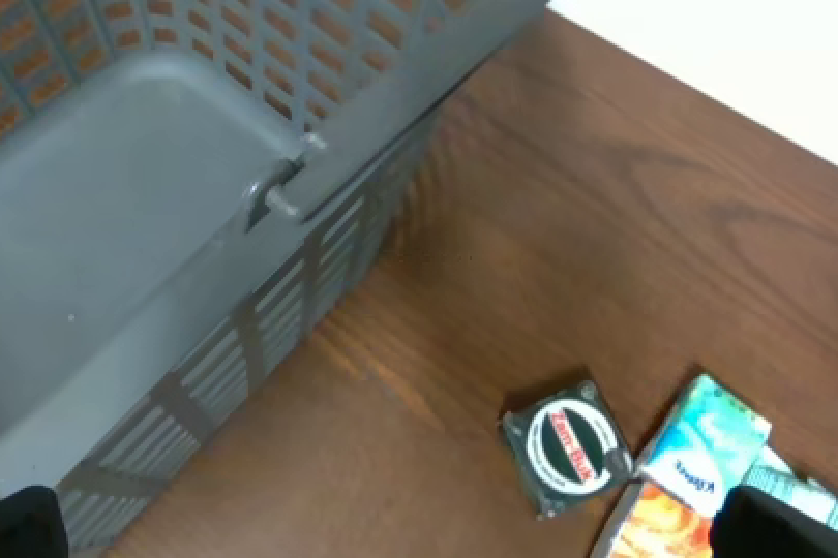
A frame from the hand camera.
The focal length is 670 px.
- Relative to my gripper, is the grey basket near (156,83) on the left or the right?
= left
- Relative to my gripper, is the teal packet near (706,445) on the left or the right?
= right
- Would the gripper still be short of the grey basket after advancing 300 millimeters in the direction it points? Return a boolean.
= True
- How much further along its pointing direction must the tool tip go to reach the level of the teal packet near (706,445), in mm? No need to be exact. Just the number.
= 248
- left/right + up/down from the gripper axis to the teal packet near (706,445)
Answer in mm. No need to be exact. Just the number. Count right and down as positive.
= (193, 187)
